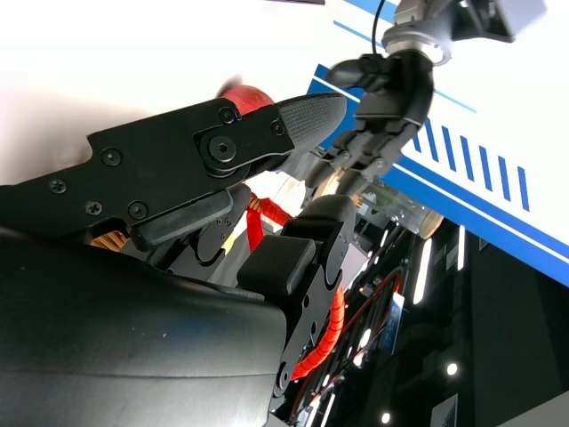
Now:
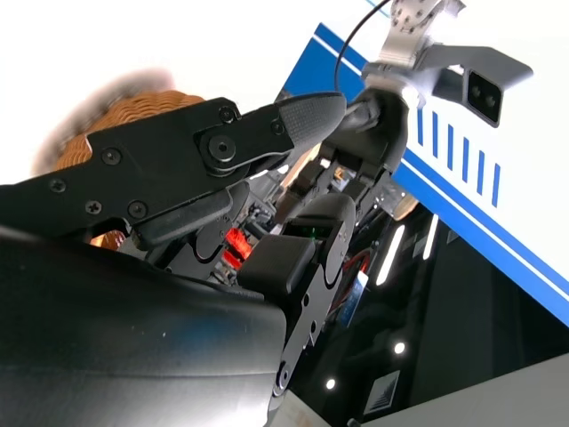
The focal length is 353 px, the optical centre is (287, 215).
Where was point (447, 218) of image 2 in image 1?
[478, 229]
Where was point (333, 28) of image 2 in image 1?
[327, 64]
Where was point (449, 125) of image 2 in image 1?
[461, 137]
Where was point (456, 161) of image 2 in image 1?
[476, 171]
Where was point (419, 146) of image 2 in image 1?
[434, 162]
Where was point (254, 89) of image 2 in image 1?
hidden
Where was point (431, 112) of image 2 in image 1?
[441, 125]
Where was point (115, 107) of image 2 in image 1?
hidden
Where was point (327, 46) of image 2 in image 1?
[324, 82]
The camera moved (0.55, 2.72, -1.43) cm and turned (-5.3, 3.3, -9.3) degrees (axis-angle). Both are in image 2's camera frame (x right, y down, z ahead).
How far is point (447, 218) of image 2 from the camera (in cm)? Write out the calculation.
Same point in image 1: (478, 229)
Lens distortion: small
Corrected for the turn = (478, 229) rotated by (5.3, -3.3, 9.3) degrees = (450, 225)
Disparity in y = 225 − 218 = 7 px, too small to triangulate
Estimated depth ≈ 126.2 cm
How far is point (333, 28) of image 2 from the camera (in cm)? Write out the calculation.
Same point in image 1: (327, 64)
Lens distortion: small
Corrected for the turn = (327, 64) rotated by (5.3, -3.3, 9.3) degrees = (335, 32)
Disparity in y = 32 − 28 = 4 px, too small to triangulate
Estimated depth ≈ 120.6 cm
